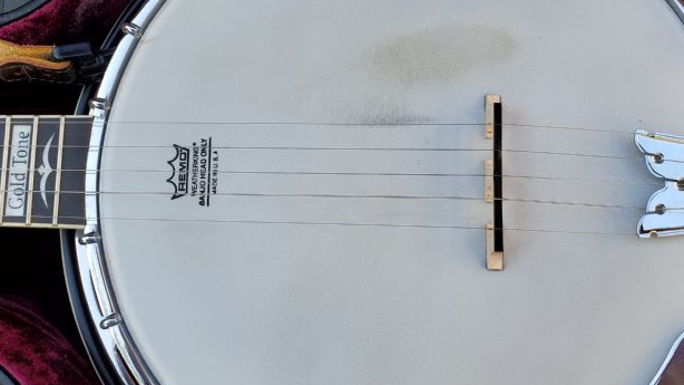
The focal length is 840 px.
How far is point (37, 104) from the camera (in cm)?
46.4
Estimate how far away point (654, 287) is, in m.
0.371
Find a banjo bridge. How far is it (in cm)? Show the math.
Pixel: (494, 183)
Edges: (494, 94), (496, 268)
Apparent size = √((496 - 494)² + (268 - 94)²) = 174 px
Real size ≈ 7.7 cm
Distance from the camera = focal length · real size / apparent size = 840 · 7.7 / 174 = 37.2 cm
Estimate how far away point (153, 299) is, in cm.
38.0
